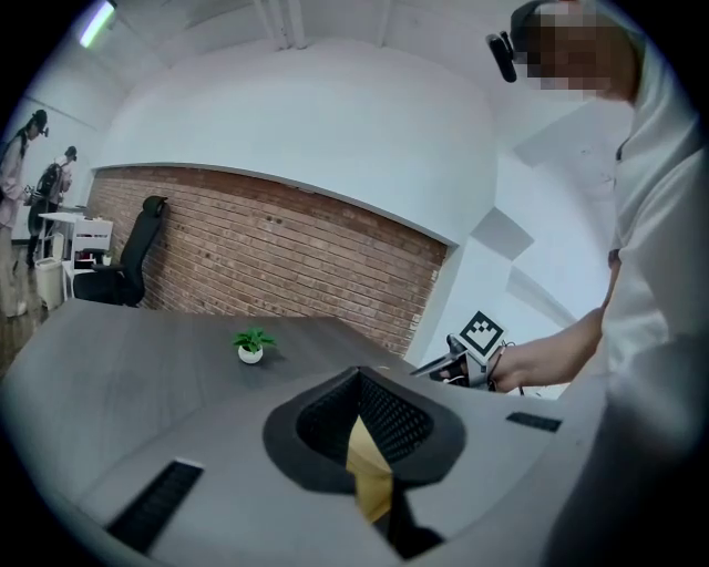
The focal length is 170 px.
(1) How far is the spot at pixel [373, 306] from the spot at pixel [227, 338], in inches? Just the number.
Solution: 31.2
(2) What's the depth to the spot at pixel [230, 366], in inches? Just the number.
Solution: 13.2
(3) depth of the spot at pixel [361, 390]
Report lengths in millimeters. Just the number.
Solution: 98
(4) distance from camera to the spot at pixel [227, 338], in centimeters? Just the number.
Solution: 42.5
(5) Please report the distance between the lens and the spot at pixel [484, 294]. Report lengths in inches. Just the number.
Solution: 33.5
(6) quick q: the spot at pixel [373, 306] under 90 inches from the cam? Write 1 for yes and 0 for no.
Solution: 1
